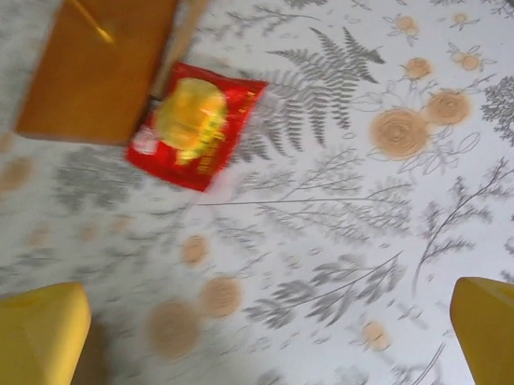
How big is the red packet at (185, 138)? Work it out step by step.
Real size ≈ 9.5 cm
Opposite edges: (165, 179), (219, 75)
Apparent size = √((219 - 165)² + (179 - 75)²) = 117 px
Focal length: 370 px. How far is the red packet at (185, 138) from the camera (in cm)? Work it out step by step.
Depth = focal length · real size / apparent size = 370 · 9.5 / 117 = 30.0 cm
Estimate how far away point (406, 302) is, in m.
0.232
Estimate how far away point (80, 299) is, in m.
0.092
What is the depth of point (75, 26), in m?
0.346
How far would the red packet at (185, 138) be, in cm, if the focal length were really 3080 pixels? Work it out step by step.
Depth = focal length · real size / apparent size = 3080 · 9.5 / 117 = 250.1 cm
